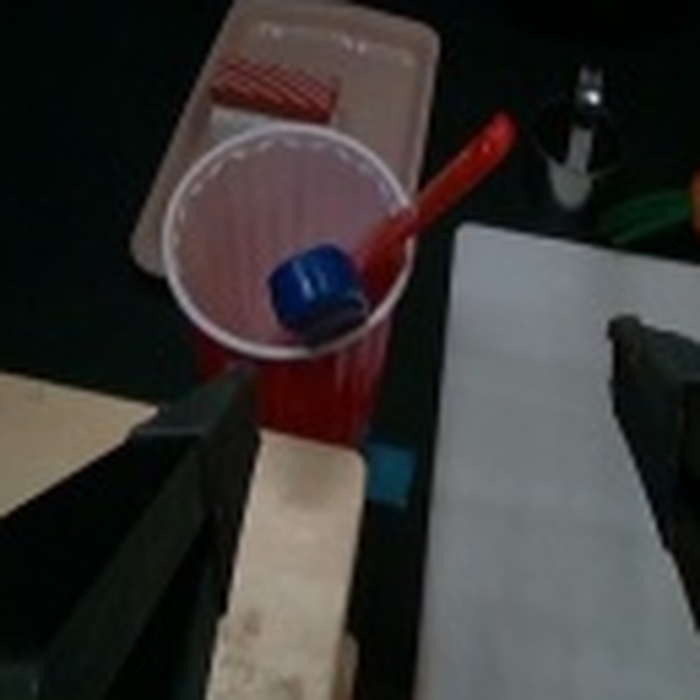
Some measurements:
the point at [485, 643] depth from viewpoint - 33.8cm.
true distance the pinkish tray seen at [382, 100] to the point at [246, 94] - 8.4cm.
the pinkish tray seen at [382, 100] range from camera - 51.1cm.
